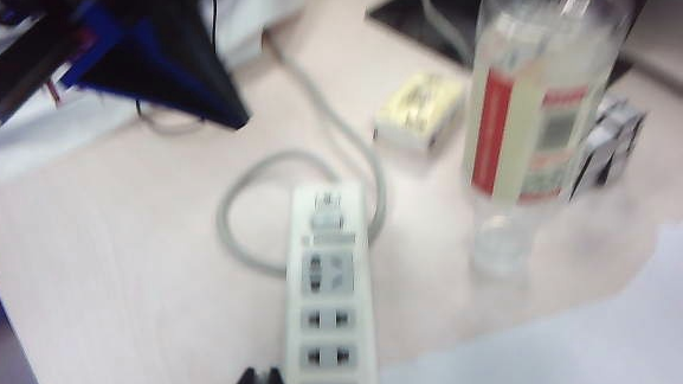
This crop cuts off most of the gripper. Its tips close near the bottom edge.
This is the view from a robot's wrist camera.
Project the fingertip-to-power strip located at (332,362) vector onto the approach axis: how long is it, in centimeters? Format: JSON Answer: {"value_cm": 14.9}
How far is the power strip laterally from where the fingertips are, in centimeters? Format: JSON Count right as positive. Answer: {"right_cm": 1.8}
